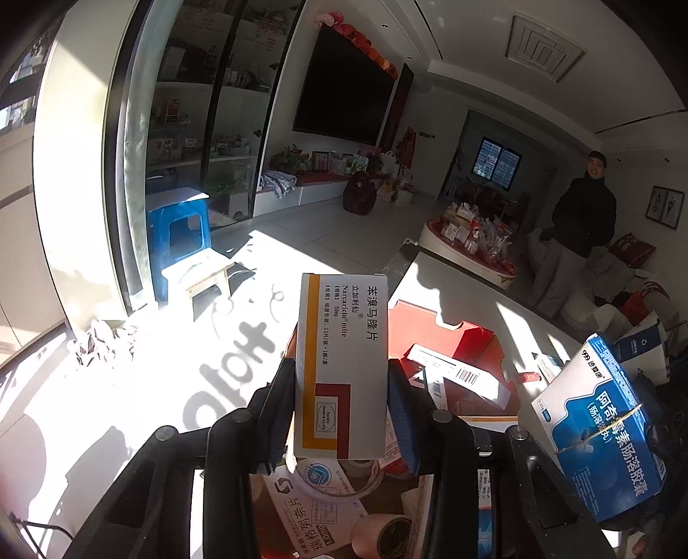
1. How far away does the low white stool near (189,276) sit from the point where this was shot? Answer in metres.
0.903
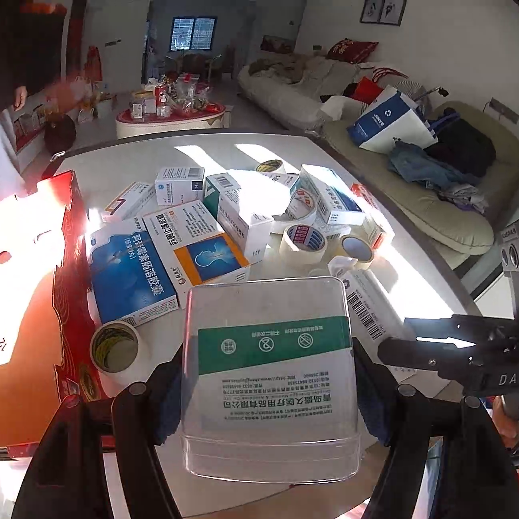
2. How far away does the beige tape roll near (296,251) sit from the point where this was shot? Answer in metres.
0.277
